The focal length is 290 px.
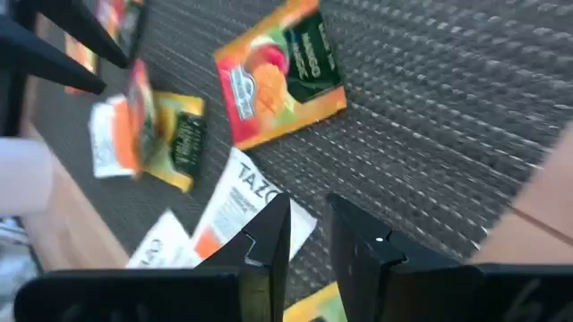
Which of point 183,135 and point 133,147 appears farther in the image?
point 133,147

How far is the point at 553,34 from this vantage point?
0.100m

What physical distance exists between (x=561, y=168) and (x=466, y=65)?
4.9cm

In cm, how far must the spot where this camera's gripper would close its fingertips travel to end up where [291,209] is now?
5.0

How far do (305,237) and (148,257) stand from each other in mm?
138

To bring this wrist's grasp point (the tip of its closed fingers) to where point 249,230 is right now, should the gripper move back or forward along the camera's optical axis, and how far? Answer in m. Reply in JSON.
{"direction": "back", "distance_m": 0.034}

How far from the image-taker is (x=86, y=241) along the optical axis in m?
0.305

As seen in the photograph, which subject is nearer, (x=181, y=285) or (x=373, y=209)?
(x=181, y=285)

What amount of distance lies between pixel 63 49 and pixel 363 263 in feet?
1.330

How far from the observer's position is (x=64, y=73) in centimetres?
13.1

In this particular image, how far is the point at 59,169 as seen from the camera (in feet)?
1.132

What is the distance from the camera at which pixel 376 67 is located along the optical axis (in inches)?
5.29

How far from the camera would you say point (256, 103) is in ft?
0.559

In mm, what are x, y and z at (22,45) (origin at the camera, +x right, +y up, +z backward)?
(-110, 49, -122)

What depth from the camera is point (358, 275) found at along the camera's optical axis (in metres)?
0.075

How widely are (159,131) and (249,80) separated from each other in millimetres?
88

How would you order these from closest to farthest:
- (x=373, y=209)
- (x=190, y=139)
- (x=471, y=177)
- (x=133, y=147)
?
(x=471, y=177) < (x=373, y=209) < (x=190, y=139) < (x=133, y=147)

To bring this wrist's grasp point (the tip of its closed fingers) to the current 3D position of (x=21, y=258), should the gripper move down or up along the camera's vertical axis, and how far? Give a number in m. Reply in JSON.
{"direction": "down", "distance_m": 0.118}

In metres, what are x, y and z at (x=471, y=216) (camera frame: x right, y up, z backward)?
(0.074, -0.022, -0.114)

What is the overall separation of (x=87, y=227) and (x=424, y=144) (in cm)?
33.2

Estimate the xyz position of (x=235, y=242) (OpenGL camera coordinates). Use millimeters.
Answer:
(-11, -19, -68)

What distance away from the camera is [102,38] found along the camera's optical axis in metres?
0.131

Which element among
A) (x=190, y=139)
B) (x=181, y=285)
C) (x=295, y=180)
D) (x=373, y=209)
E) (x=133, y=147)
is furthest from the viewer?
(x=133, y=147)

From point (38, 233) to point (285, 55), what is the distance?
0.428m

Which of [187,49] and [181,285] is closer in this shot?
[181,285]

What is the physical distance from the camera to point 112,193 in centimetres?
27.3

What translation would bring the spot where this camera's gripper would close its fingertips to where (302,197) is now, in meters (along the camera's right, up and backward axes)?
(-0.001, -0.001, -0.048)
